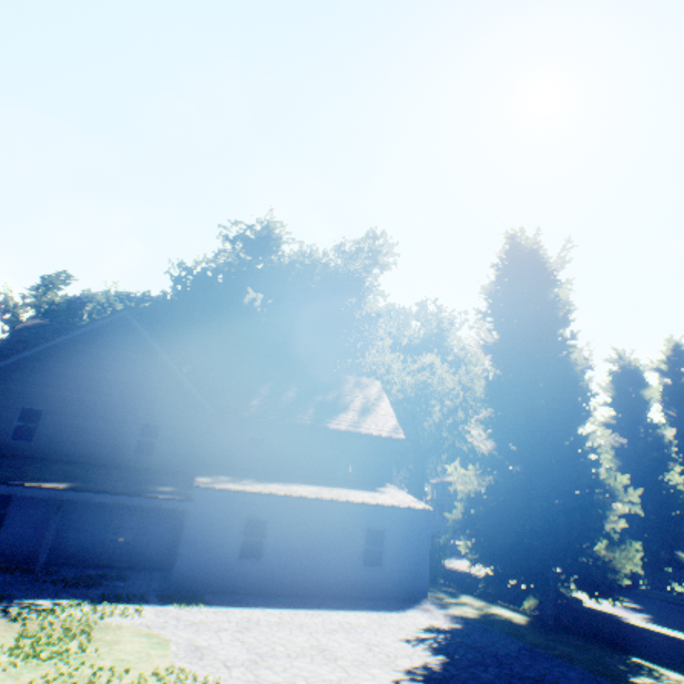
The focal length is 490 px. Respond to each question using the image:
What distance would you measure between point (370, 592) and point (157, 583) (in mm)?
8174

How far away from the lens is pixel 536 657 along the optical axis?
14.0 meters

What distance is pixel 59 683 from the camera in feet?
32.6

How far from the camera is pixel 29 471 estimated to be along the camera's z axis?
20.6 meters

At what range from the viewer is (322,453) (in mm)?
27036

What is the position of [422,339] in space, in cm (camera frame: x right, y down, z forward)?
(1062, -45, 6312)

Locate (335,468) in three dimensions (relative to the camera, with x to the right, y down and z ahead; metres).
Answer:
(-0.23, 6.56, 27.02)

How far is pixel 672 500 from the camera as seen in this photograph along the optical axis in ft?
103

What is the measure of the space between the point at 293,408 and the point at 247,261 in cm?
2491

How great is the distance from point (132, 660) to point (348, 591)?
438 inches

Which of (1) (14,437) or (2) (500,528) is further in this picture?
(1) (14,437)

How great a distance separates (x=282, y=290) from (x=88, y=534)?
23794 mm

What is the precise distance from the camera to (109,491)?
19347 mm

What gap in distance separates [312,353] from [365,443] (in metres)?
12.8

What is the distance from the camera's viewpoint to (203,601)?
1723cm

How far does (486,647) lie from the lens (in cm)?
1458

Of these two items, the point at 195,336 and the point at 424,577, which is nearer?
the point at 424,577

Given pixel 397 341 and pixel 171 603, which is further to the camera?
pixel 397 341

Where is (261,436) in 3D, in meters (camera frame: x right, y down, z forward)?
(-3.99, 4.71, 26.35)

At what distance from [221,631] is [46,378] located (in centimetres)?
1574

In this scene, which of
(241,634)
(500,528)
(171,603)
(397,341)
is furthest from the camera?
(397,341)

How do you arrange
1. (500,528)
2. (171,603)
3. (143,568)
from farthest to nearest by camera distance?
(143,568), (500,528), (171,603)

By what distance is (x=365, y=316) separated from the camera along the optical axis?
41.0 metres
